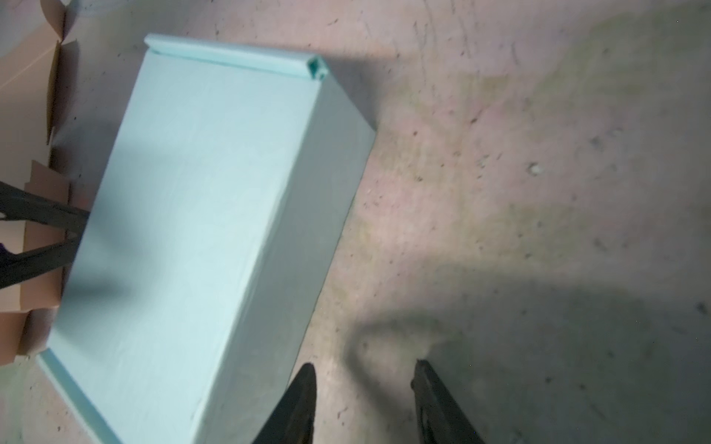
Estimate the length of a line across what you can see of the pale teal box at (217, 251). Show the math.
Actual span ≈ 11.6 cm
Endpoints: (92, 210), (321, 286)
Apparent span = √((321 - 92)² + (286 - 210)²) = 241 px
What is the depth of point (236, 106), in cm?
9.6
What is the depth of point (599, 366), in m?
0.08
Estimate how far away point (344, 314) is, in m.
0.11
